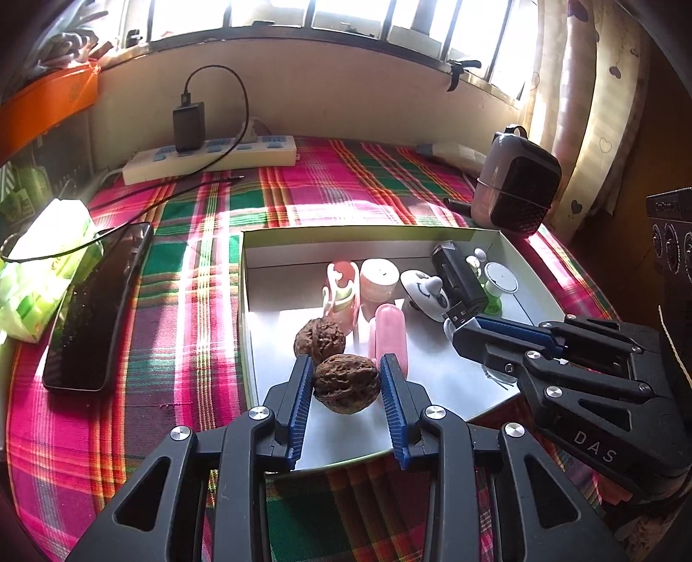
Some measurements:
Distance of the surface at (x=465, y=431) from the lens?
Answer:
6.8 centimeters
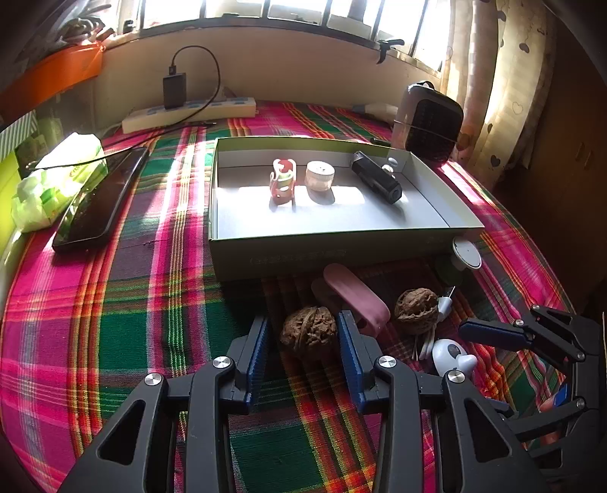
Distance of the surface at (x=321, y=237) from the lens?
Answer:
12.9 centimeters
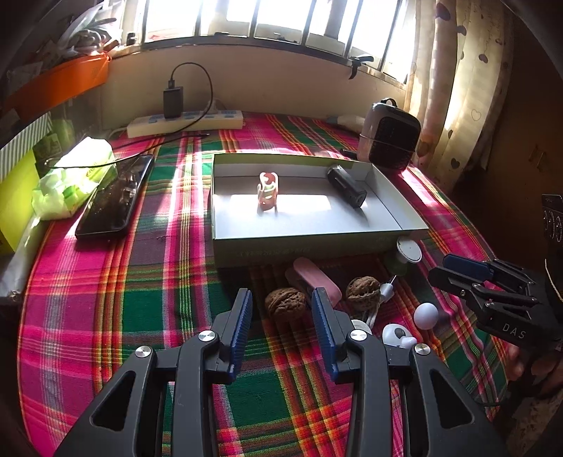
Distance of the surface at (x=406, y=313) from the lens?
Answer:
17.8 centimeters
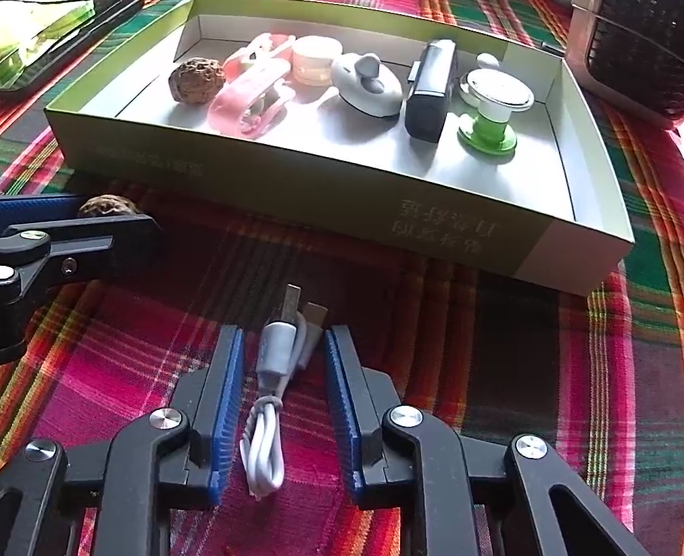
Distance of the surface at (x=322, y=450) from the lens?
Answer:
11.5 centimeters
